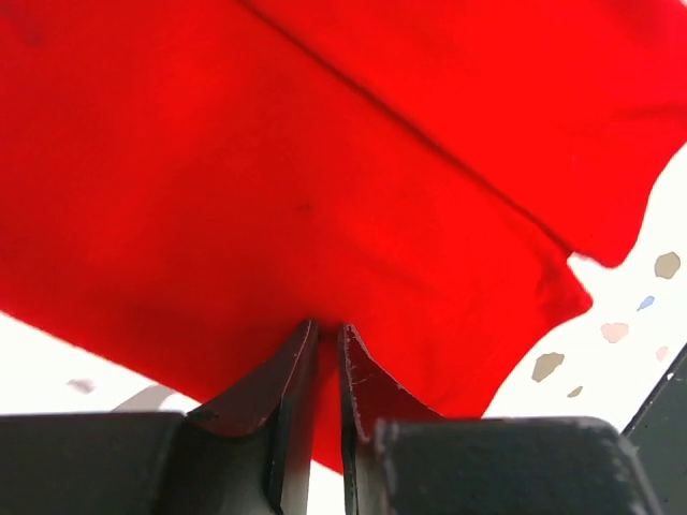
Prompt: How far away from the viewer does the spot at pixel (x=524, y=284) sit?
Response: Its depth is about 0.172 m.

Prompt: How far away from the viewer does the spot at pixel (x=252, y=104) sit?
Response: Its depth is about 0.124 m.

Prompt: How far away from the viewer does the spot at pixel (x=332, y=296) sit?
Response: Its depth is about 0.148 m.

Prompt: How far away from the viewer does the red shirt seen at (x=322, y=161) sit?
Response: Its depth is about 0.135 m.

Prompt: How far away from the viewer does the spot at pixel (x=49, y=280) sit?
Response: Its depth is about 0.120 m.

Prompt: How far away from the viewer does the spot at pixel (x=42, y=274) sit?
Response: Its depth is about 0.119 m.

